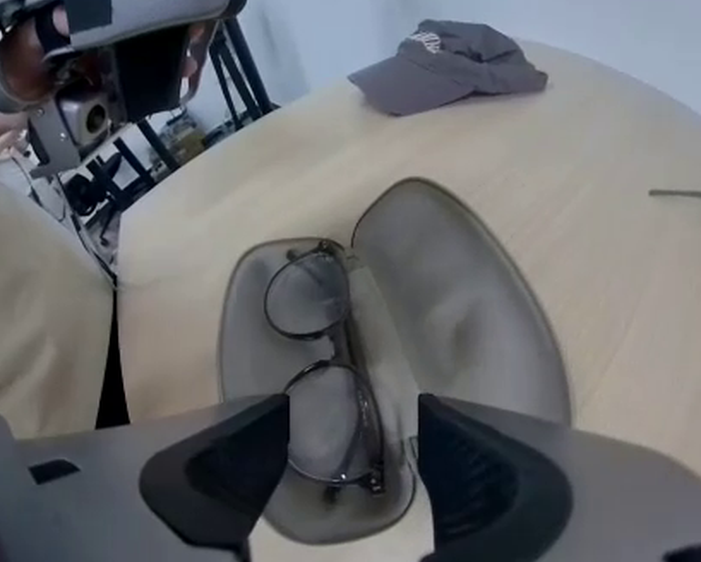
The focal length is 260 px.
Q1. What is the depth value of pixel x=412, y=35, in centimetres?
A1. 26.8 centimetres.

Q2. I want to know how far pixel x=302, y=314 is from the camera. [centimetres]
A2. 16.5 centimetres.

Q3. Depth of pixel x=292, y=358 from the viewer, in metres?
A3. 0.155 metres.

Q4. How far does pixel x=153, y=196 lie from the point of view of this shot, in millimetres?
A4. 340 millimetres.

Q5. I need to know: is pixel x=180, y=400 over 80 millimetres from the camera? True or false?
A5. True.

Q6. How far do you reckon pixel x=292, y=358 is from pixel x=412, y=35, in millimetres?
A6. 420 millimetres.

